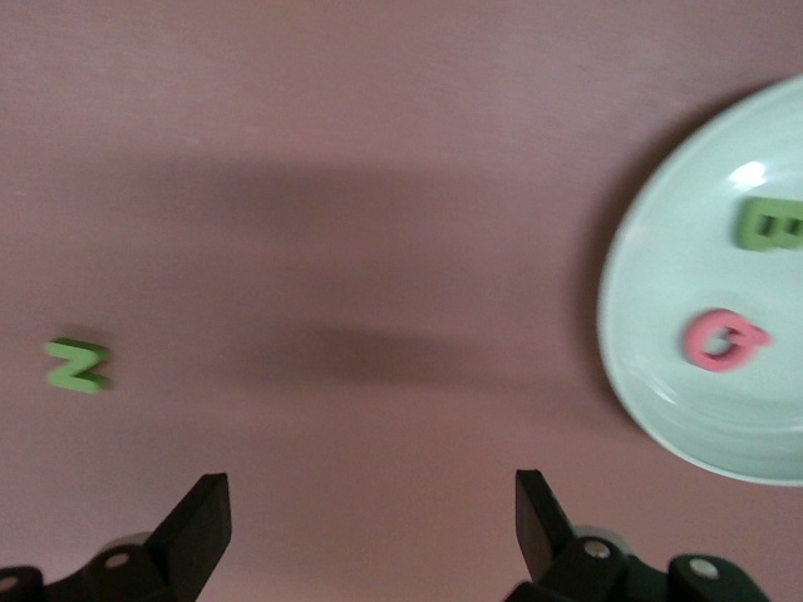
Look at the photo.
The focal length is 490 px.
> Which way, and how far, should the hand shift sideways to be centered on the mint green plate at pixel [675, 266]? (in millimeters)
Roughly 147 mm right.
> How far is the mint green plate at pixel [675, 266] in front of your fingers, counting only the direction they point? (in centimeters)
Roughly 8.4 cm.
